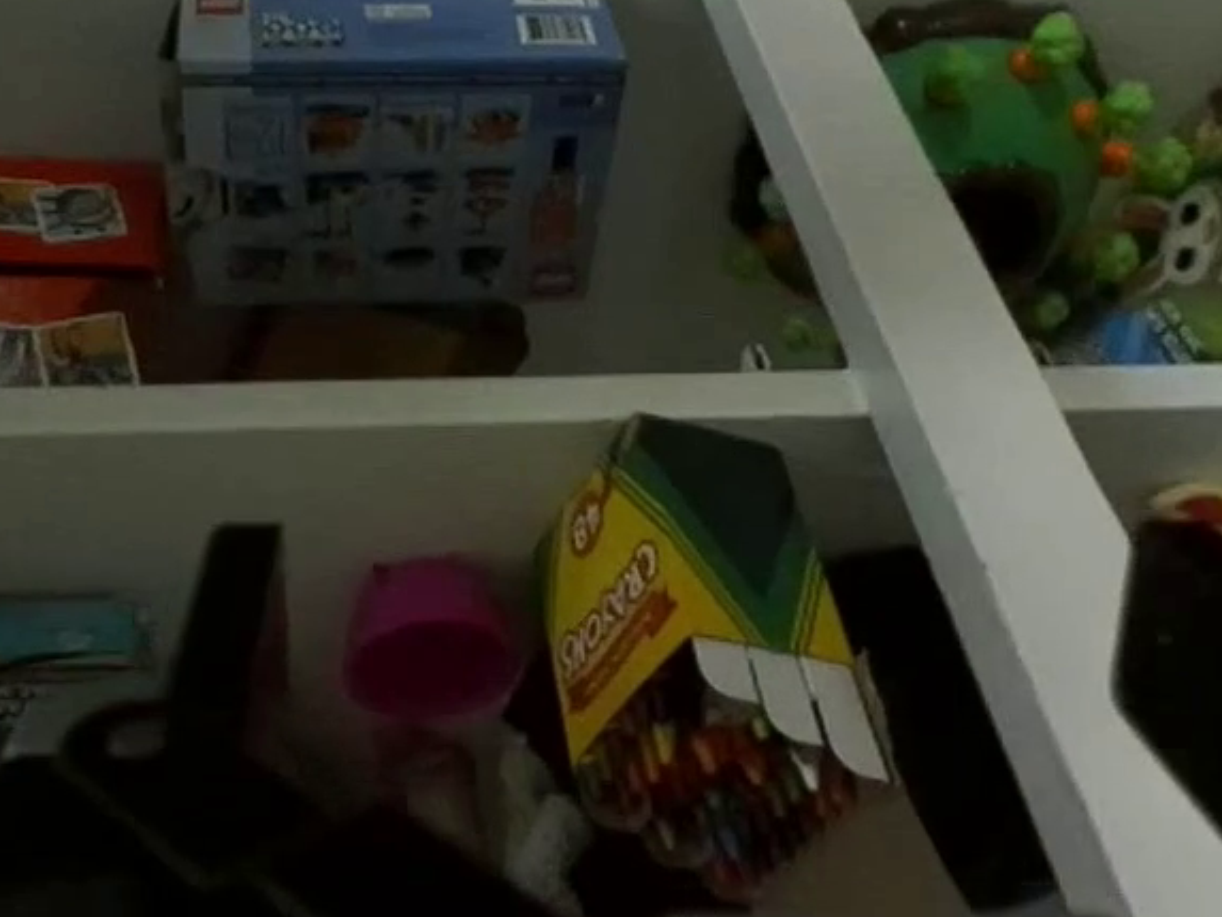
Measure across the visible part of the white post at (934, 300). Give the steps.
Real span ≈ 5.1 cm
Edges: (841, 338), (991, 277)
Span in pixels = √((991 − 841)² + (338 − 277)²) = 162 px
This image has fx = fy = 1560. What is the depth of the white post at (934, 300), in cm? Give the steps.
Distance = focal length × real span / span in pixels = 1560 × 5.1 / 162 = 49.1 cm
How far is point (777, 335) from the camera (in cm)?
81.6
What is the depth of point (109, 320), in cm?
68.6
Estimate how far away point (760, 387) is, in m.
0.50
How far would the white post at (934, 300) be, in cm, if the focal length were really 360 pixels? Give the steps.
Distance = focal length × real span / span in pixels = 360 × 5.1 / 162 = 11.3 cm
